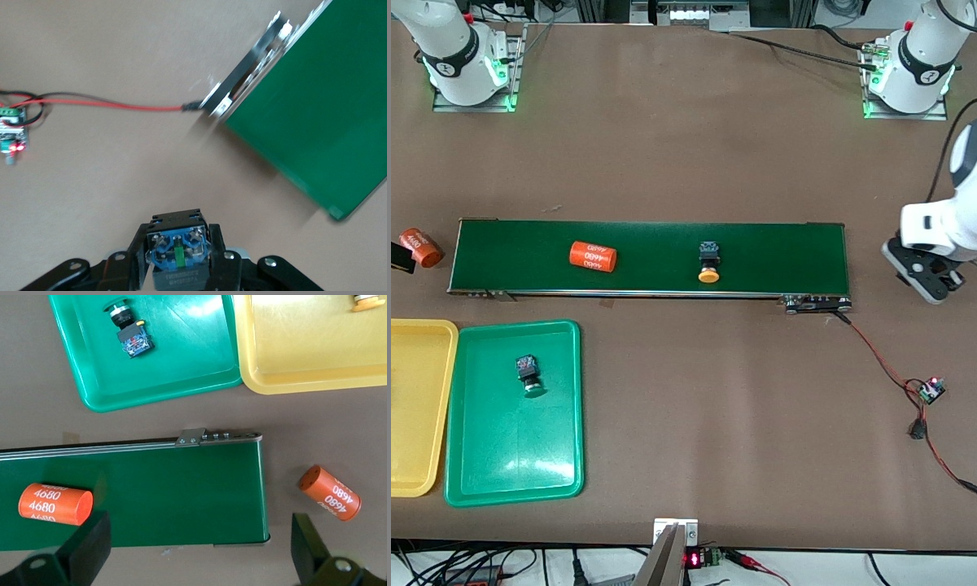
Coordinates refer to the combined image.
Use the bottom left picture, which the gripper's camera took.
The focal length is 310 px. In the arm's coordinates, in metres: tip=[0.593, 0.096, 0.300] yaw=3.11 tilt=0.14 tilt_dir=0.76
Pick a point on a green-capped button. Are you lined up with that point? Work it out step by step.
Green-capped button: at (129, 329)
Going straight down, the gripper lands at: (235, 404)
Error right in the picture ~ -0.141 m
Error up in the picture ~ 0.110 m
Picture right, in the arm's axes = (cos(yaw), sin(yaw)) = (cos(3.11), sin(3.11)) = (-1.000, 0.032)
Picture up, in the arm's axes = (-sin(yaw), cos(yaw)) = (-0.032, -1.000)
Move = error right * picture right + error up * picture up = -0.141 * (-1.000, 0.032) + 0.110 * (-0.032, -1.000) = (0.137, -0.115) m
Goal = tip + move = (0.593, 0.096) + (0.137, -0.115) = (0.730, -0.019) m
Distance to move = sqrt(0.137**2 + (-0.115)**2) = 0.179 m
Lined up (within 0.02 m)? 0.179 >= 0.02, so no
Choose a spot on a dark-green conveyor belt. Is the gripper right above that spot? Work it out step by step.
Dark-green conveyor belt: at (165, 486)
Going straight down, the gripper lands at: (235, 404)
Error right in the picture ~ -0.092 m
Error up in the picture ~ -0.103 m
Picture right, in the arm's axes = (cos(yaw), sin(yaw)) = (cos(3.11), sin(3.11)) = (-1.000, 0.032)
Picture up, in the arm's axes = (-sin(yaw), cos(yaw)) = (-0.032, -1.000)
Move = error right * picture right + error up * picture up = -0.092 * (-1.000, 0.032) + (-0.103) * (-0.032, -1.000) = (0.095, 0.100) m
Goal = tip + move = (0.593, 0.096) + (0.095, 0.100) = (0.688, 0.196) m
Distance to move = sqrt(0.095**2 + 0.100**2) = 0.138 m
Lined up (within 0.02 m)? 0.138 >= 0.02, so no
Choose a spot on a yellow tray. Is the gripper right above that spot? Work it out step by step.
Yellow tray: at (302, 333)
Going straight down, the gripper lands at: (235, 404)
Error right in the picture ~ 0.093 m
Error up in the picture ~ 0.101 m
Picture right, in the arm's axes = (cos(yaw), sin(yaw)) = (cos(3.11), sin(3.11)) = (-1.000, 0.032)
Picture up, in the arm's axes = (-sin(yaw), cos(yaw)) = (-0.032, -1.000)
Move = error right * picture right + error up * picture up = 0.093 * (-1.000, 0.032) + 0.101 * (-0.032, -1.000) = (-0.096, -0.098) m
Goal = tip + move = (0.593, 0.096) + (-0.096, -0.098) = (0.497, -0.002) m
Distance to move = sqrt((-0.096)**2 + (-0.098)**2) = 0.137 m
Lined up (within 0.02 m)? 0.137 >= 0.02, so no
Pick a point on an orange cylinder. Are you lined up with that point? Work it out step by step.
Orange cylinder: at (55, 504)
Going straight down, the gripper lands at: (235, 404)
Error right in the picture ~ -0.240 m
Error up in the picture ~ -0.123 m
Picture right, in the arm's axes = (cos(yaw), sin(yaw)) = (cos(3.11), sin(3.11)) = (-1.000, 0.032)
Picture up, in the arm's axes = (-sin(yaw), cos(yaw)) = (-0.032, -1.000)
Move = error right * picture right + error up * picture up = -0.240 * (-1.000, 0.032) + (-0.123) * (-0.032, -1.000) = (0.244, 0.115) m
Goal = tip + move = (0.593, 0.096) + (0.244, 0.115) = (0.837, 0.211) m
Distance to move = sqrt(0.244**2 + 0.115**2) = 0.270 m
Lined up (within 0.02 m)? 0.270 >= 0.02, so no
